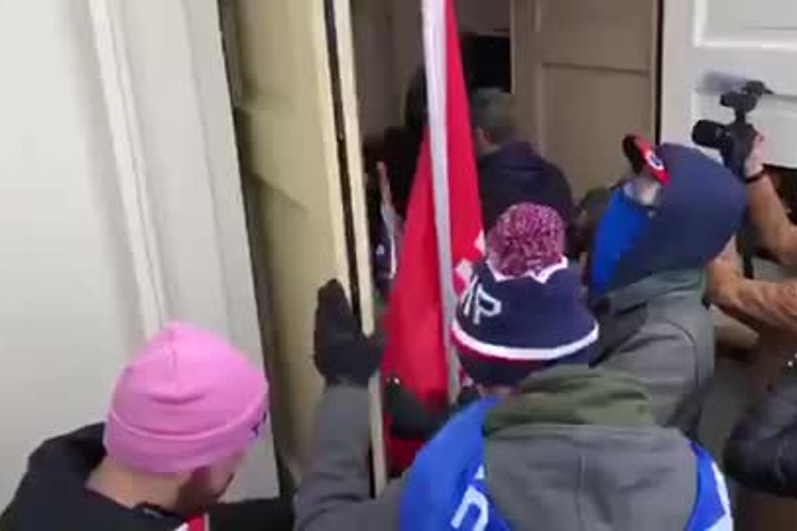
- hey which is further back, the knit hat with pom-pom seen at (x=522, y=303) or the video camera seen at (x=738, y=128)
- the video camera
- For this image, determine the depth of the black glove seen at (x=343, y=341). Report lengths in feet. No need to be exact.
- about 8 ft
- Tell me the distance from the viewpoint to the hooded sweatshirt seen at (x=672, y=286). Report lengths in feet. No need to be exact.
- about 9 ft
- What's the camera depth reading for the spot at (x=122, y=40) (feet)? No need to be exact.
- about 9 ft
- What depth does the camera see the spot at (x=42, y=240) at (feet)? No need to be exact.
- about 9 ft
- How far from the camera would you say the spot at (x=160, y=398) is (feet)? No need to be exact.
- about 8 ft
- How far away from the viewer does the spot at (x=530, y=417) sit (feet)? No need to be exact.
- about 6 ft
